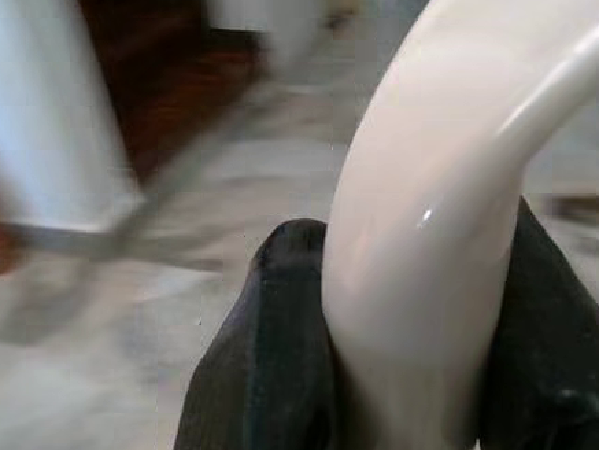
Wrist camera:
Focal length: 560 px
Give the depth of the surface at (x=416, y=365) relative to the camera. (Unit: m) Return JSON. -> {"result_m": 0.060}
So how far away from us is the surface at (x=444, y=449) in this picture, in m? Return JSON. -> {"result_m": 0.070}
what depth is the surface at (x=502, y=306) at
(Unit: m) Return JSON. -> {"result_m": 0.061}
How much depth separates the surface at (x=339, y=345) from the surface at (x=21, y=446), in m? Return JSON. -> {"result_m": 0.859}
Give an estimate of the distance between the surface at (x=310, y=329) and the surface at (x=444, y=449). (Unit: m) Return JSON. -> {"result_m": 0.027}
